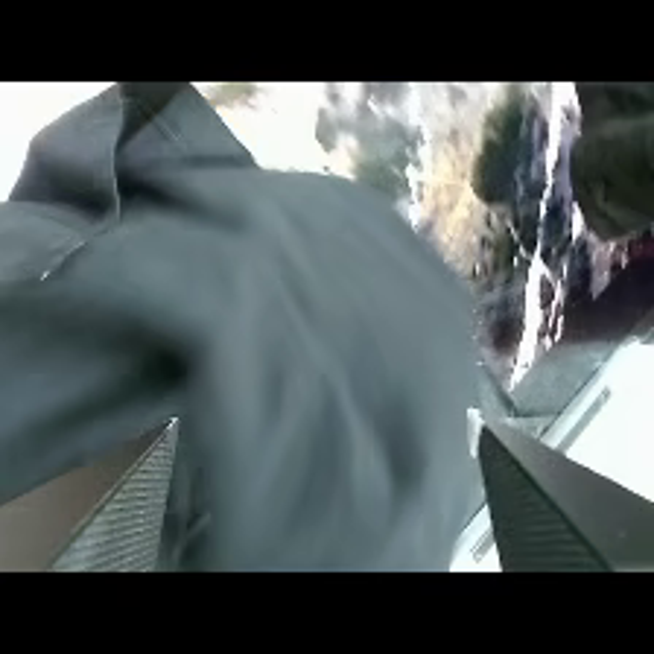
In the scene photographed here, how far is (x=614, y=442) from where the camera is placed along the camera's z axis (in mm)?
492

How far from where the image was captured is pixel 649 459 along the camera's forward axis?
0.502 meters

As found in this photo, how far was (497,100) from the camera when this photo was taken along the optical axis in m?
0.511

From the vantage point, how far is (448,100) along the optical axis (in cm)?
49.2

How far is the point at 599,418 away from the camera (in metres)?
0.490

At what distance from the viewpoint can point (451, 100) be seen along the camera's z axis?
0.493m

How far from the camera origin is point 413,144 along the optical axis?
1.551 feet

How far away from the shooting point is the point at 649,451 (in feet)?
1.655

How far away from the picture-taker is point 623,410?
1.644 ft
